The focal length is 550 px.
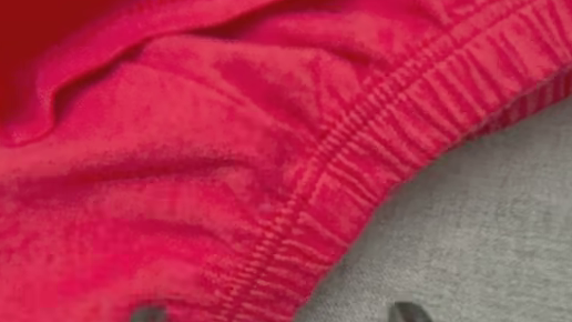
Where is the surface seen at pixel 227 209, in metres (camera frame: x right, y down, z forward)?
(-0.011, 0.009, 0.106)

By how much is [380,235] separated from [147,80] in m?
0.063

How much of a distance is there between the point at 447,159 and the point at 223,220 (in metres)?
0.062

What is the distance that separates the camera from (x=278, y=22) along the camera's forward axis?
0.371 feet

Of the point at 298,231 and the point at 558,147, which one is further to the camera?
the point at 558,147

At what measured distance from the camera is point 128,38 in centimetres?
11.6

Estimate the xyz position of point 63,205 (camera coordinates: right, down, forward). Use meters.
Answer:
(-0.046, 0.009, 0.112)

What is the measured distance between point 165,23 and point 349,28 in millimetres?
36

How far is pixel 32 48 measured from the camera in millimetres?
116

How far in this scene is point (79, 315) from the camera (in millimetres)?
107

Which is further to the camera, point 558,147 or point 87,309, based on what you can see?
point 558,147

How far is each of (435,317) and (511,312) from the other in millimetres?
15

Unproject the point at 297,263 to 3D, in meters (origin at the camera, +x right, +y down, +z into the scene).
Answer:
(0.002, 0.020, 0.108)

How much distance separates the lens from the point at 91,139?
11.0 cm

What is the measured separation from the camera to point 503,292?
0.114m

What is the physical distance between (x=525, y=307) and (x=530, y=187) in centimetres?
2.9

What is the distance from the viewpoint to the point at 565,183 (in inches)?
4.93

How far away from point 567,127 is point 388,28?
0.181 feet

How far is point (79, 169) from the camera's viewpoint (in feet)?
0.356

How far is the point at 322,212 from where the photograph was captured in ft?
0.348

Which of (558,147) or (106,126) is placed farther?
(558,147)
